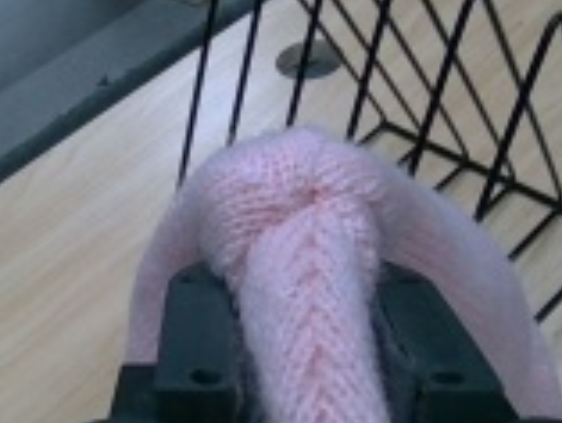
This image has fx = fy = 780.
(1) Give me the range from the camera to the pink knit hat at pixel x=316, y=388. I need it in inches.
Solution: 3.4 in
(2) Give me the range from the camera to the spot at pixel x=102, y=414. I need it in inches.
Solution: 14.8 in
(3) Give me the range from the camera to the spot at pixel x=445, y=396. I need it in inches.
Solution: 3.1 in
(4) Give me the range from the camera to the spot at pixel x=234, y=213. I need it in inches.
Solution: 4.3 in
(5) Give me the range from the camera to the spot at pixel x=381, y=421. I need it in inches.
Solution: 3.3 in
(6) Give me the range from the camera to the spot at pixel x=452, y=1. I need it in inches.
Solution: 23.7 in
